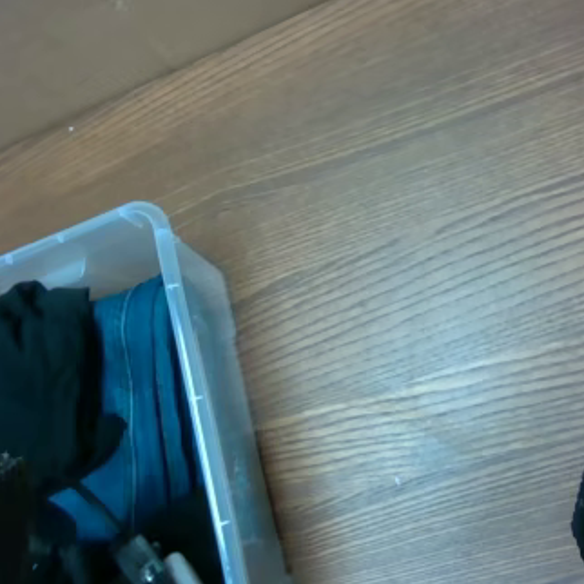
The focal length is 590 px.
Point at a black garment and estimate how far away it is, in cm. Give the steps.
Location: (24, 350)
Edges: (9, 290), (61, 482)
Span in pixels = sqrt((61 - 9)**2 + (482 - 290)**2) = 199 px
Physical span ~ 15.9 cm
Distance from the camera = focal length * physical span / span in pixels = 590 * 15.9 / 199 = 47.1 cm
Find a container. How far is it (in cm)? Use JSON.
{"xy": [120, 249], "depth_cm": 47.1}
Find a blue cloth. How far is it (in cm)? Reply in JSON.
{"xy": [149, 476], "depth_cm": 45.6}
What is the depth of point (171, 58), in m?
0.608
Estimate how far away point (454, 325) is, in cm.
48.0
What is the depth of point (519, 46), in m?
0.510
